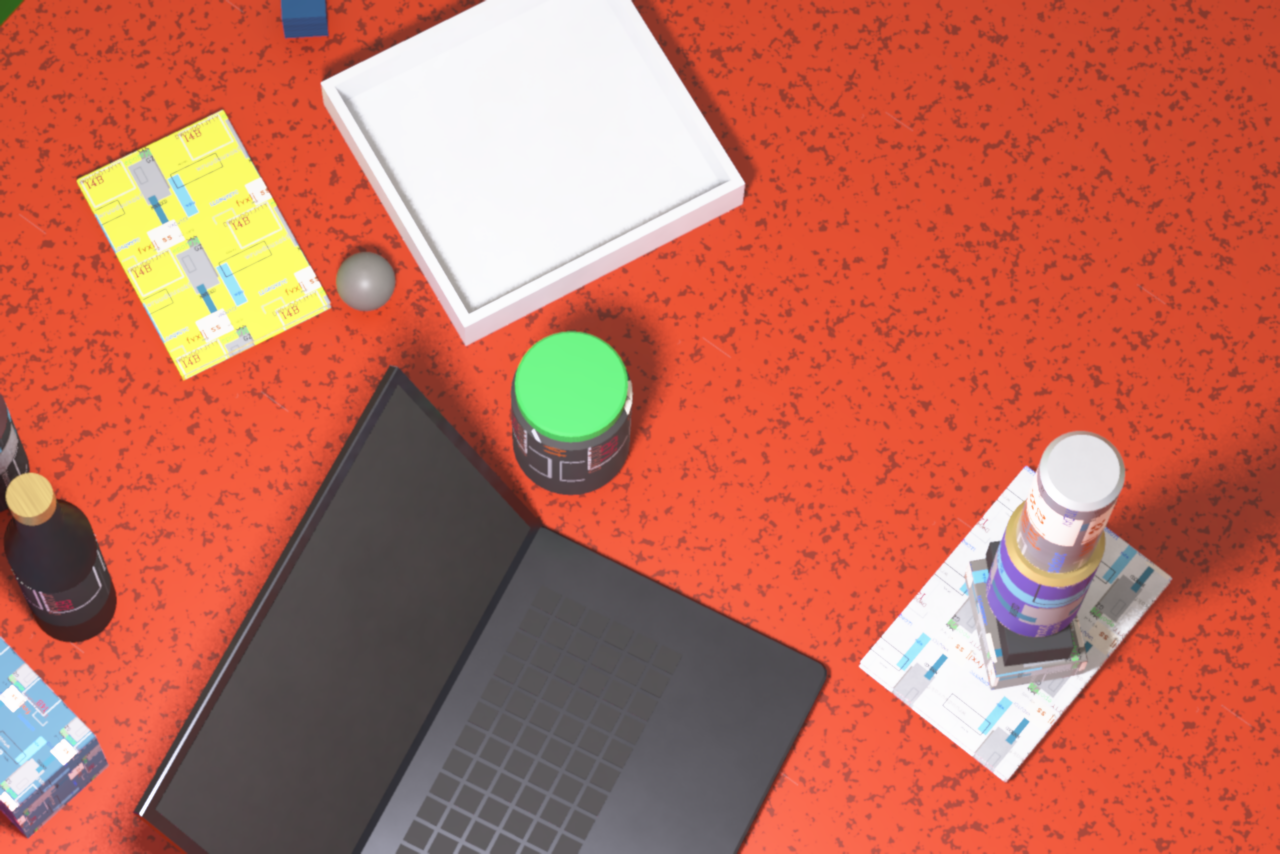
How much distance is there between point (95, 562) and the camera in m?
2.455

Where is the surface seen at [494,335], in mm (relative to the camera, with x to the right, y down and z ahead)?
(-105, -66, 2641)

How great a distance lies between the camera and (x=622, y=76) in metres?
2.711

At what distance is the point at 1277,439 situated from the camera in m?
2.626

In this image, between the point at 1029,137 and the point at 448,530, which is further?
the point at 1029,137

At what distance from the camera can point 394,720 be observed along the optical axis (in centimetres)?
249.4

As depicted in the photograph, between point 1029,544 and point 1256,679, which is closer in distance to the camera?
point 1029,544

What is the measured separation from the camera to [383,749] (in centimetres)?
249.1

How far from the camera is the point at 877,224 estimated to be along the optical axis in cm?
267.8

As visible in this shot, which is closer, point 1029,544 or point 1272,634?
point 1029,544

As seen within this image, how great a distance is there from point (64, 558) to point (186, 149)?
0.396 meters

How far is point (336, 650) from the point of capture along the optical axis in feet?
7.979

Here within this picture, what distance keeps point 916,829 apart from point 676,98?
56.8cm

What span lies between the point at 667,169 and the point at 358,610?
1.472 ft

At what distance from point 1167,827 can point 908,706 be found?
7.77 inches

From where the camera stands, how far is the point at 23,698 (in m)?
2.459

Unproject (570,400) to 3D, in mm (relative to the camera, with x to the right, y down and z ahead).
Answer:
(-48, -18, 2496)
